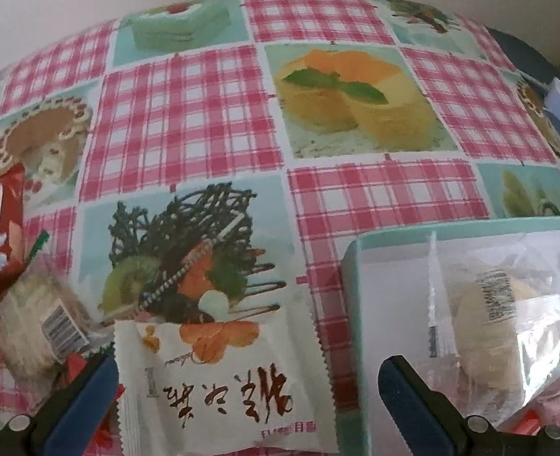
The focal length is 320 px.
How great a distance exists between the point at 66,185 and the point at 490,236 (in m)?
0.24

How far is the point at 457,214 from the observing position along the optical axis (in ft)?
0.52

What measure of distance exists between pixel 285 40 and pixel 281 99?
0.07 metres

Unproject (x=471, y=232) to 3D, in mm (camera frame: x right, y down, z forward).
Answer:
(91, 0, 130)

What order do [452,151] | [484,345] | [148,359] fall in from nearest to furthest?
[484,345] < [148,359] < [452,151]

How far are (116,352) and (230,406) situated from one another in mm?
57

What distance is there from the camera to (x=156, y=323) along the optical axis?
129 mm

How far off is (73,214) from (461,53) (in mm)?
349

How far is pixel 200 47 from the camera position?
211mm

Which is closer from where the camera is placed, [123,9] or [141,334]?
[141,334]

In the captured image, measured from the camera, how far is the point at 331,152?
172 millimetres

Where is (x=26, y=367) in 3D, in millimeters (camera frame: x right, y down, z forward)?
(-111, 59, 95)

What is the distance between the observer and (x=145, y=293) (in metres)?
0.14

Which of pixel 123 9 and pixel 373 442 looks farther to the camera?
pixel 123 9

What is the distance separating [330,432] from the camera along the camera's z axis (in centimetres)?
9.9

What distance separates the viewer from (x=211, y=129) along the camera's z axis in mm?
178

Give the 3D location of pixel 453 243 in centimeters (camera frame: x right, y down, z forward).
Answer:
(8.3, 0.5, 13.3)

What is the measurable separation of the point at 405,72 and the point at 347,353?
0.680ft

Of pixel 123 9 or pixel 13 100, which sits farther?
pixel 123 9

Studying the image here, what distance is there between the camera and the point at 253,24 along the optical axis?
22.1cm

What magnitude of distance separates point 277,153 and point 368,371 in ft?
0.39

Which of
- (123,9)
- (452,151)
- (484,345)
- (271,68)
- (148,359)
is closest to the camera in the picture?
(484,345)

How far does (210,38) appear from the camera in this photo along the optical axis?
21.5 cm
